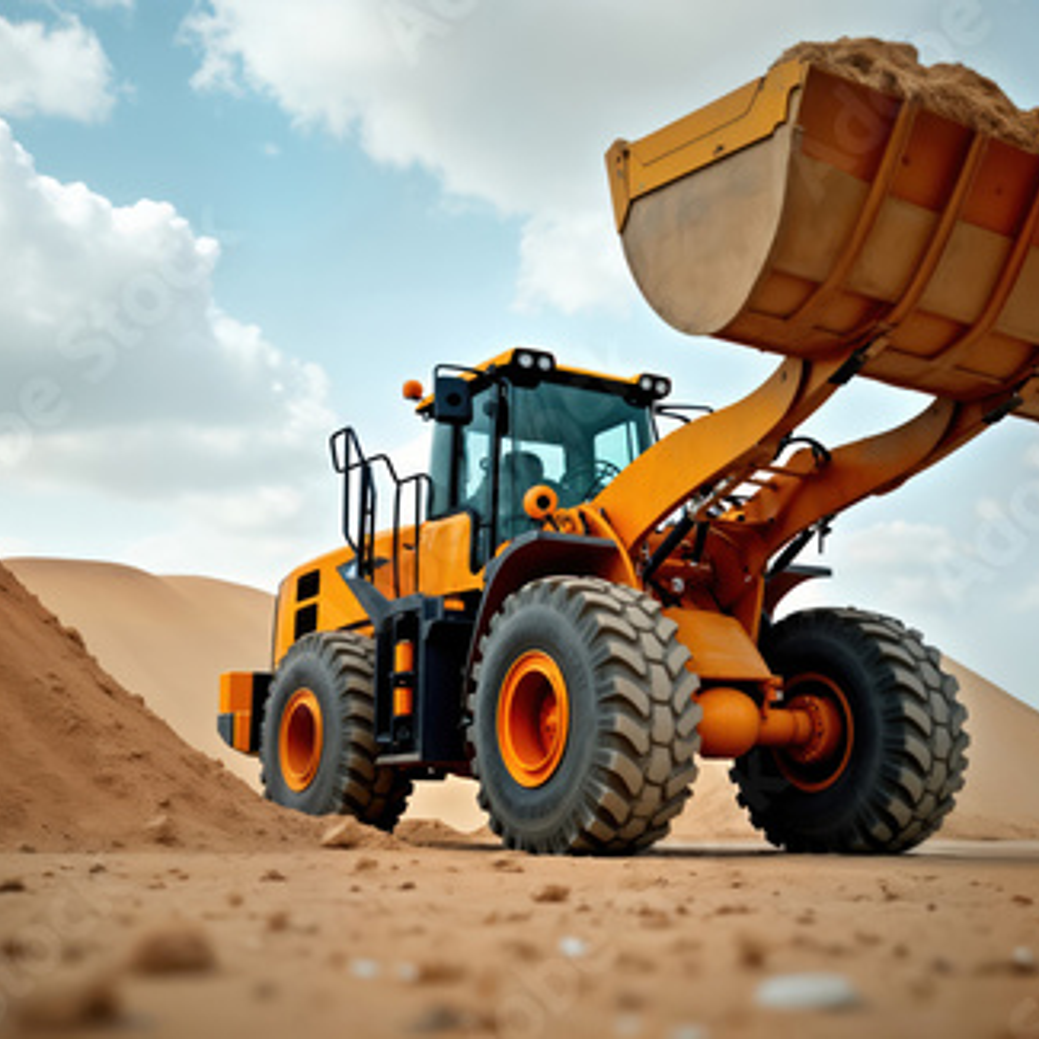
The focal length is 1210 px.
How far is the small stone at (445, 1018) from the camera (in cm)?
196.1
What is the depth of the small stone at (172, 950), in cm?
224.8
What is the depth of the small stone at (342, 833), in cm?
711.3
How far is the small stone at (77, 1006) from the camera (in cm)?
189.1
